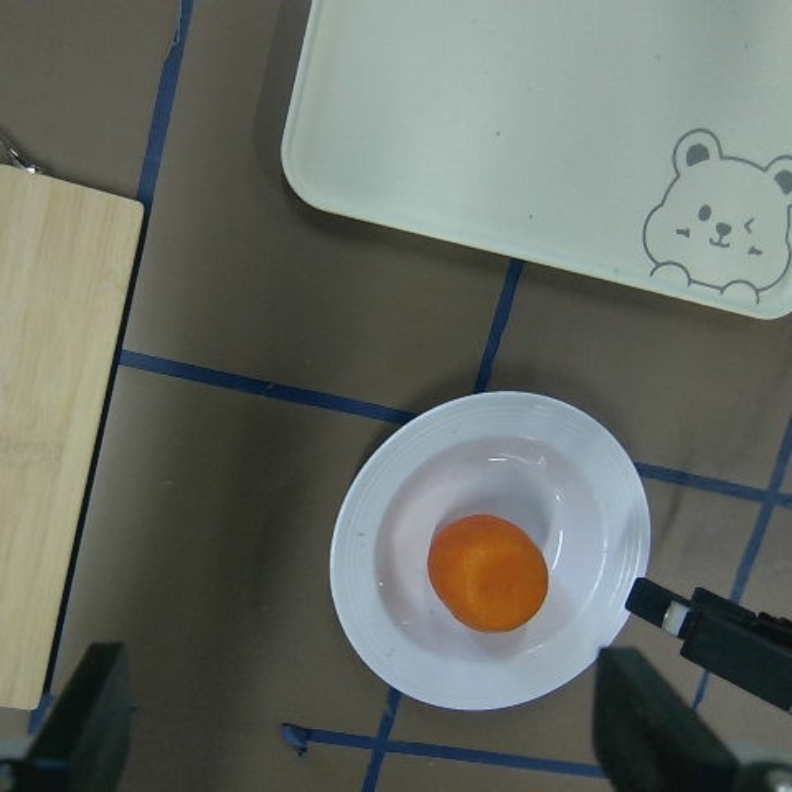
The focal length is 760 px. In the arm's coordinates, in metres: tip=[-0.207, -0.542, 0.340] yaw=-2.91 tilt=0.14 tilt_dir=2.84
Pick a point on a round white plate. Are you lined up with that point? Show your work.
Round white plate: at (523, 457)
Going straight down, the gripper lands at: (251, 396)
Offset right in the image: about 0.183 m
Offset up in the image: about -0.046 m
Image right, in the arm's axes = (cos(yaw), sin(yaw)) = (cos(-2.91), sin(-2.91)) = (-0.973, -0.230)
Image up, in the arm's axes = (-sin(yaw), cos(yaw)) = (0.230, -0.973)
Move = offset right * image right + offset up * image up = 0.183 * (-0.973, -0.230) + (-0.046) * (0.230, -0.973) = (-0.189, 0.003) m
Target = tip + move = (-0.207, -0.542) + (-0.189, 0.003) = (-0.396, -0.539) m
Distance to move = sqrt((-0.189)^2 + 0.003^2) = 0.189 m
Lined up (within 0.02 m)? 0.189 >= 0.02, so no
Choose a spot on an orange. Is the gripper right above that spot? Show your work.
Orange: at (485, 565)
Going straight down, the gripper lands at: (251, 396)
Offset right in the image: about 0.140 m
Offset up in the image: about -0.101 m
Image right, in the arm's axes = (cos(yaw), sin(yaw)) = (cos(-2.91), sin(-2.91)) = (-0.973, -0.230)
Image up, in the arm's axes = (-sin(yaw), cos(yaw)) = (0.230, -0.973)
Move = offset right * image right + offset up * image up = 0.140 * (-0.973, -0.230) + (-0.101) * (0.230, -0.973) = (-0.159, 0.066) m
Target = tip + move = (-0.207, -0.542) + (-0.159, 0.066) = (-0.366, -0.476) m
Distance to move = sqrt((-0.159)^2 + 0.066^2) = 0.172 m
Lined up (within 0.02 m)? 0.172 >= 0.02, so no
